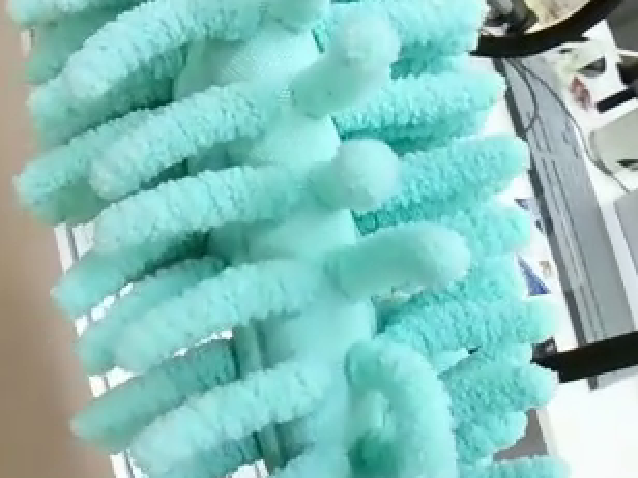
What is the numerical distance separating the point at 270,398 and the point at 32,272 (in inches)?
14.66

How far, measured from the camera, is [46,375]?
40.8 cm

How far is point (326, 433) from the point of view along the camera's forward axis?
0.299ft

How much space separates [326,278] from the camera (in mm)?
92

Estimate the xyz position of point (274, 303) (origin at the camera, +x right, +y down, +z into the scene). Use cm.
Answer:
(-0.5, 0.8, 8.9)

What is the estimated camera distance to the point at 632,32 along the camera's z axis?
2.716 metres

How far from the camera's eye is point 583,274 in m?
0.836

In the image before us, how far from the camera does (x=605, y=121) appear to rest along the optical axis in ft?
3.415

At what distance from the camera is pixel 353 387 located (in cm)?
9.1

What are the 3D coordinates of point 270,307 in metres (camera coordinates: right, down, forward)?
(-0.006, 0.008, 0.090)

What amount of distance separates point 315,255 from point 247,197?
0.011 meters

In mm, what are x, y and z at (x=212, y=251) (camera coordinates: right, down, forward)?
(-14, 1, 97)

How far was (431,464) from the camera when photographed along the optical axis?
8.4 centimetres

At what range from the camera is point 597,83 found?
1087 mm
